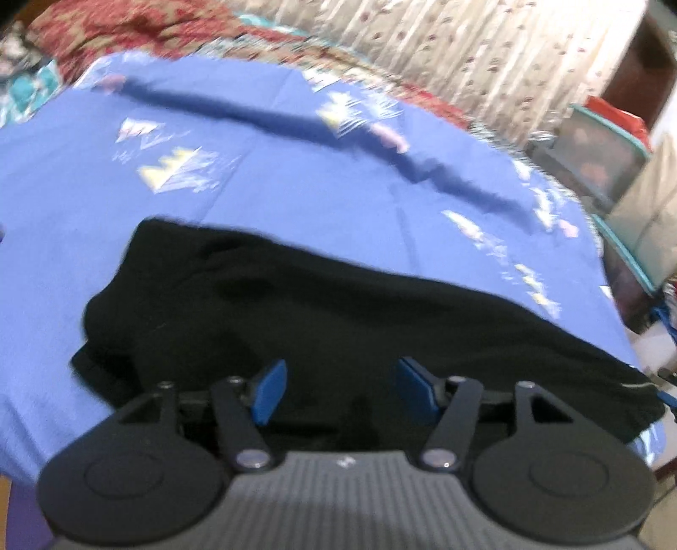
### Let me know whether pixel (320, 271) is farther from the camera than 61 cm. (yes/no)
No

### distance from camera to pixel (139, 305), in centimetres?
About 15 cm

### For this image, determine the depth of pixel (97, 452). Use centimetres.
About 5 cm

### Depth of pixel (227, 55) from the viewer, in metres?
About 0.52 m

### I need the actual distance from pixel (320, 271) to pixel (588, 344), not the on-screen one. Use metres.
About 0.42 m

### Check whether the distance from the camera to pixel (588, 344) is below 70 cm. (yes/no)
Yes

